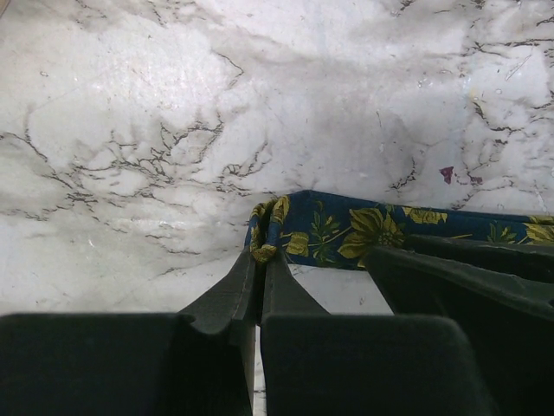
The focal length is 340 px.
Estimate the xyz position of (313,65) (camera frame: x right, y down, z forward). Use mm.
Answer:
(16, -71, 163)

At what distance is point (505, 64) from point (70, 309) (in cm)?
26.4

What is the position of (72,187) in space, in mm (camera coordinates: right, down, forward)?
(-106, -13, 172)

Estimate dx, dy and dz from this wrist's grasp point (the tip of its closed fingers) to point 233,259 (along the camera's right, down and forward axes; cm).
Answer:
(-1.9, 0.7, 3.7)

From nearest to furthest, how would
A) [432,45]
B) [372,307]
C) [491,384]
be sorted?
1. [491,384]
2. [432,45]
3. [372,307]

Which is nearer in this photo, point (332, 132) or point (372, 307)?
point (332, 132)

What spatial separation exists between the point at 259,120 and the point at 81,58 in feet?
0.287

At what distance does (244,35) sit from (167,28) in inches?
1.41

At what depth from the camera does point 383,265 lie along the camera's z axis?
0.470 ft

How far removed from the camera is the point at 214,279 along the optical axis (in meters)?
0.188

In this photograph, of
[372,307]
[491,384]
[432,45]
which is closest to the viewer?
[491,384]

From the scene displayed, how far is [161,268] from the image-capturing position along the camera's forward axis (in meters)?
0.185

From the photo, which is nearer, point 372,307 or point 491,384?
point 491,384

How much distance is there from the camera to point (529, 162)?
180 mm

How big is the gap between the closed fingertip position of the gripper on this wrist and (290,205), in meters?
0.034

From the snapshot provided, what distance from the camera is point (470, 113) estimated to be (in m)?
0.172

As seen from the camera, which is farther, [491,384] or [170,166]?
[170,166]

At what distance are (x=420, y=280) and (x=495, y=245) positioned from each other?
3.6cm

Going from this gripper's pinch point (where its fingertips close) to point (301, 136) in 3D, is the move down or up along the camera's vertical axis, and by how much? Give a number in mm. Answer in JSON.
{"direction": "up", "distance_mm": 57}

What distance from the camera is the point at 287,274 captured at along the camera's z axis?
10.9cm

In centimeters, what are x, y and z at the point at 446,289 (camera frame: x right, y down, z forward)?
(5.7, 2.6, 11.6)

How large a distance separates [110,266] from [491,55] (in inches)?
8.83

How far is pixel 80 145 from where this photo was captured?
0.549ft

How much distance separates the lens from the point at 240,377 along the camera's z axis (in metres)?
0.076

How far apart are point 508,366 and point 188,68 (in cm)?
17.2

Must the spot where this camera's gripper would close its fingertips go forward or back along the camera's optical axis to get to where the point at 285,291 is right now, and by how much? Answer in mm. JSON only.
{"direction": "back", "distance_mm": 55}

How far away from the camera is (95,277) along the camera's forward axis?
7.28 inches
